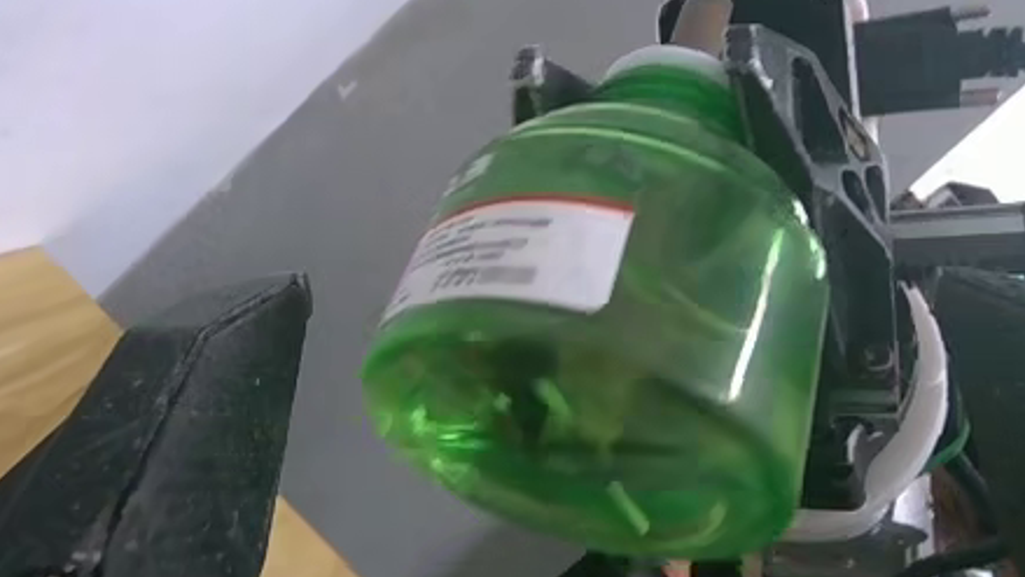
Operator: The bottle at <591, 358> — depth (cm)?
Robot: 9.7 centimetres.
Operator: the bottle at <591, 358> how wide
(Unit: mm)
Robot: 51 millimetres.
